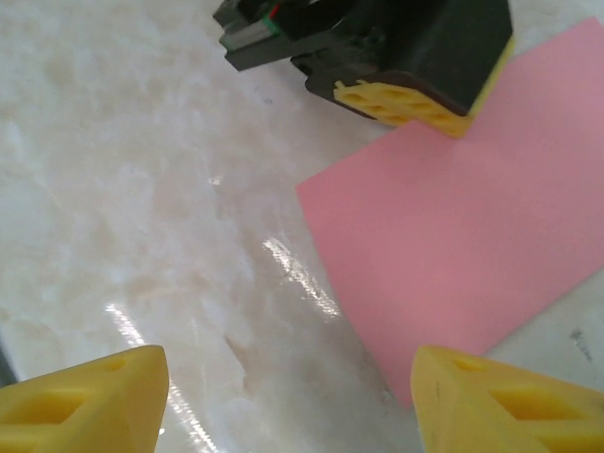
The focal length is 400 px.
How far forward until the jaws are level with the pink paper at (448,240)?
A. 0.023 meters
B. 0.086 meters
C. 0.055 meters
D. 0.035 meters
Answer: B
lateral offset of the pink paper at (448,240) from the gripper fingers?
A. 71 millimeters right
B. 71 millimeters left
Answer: A
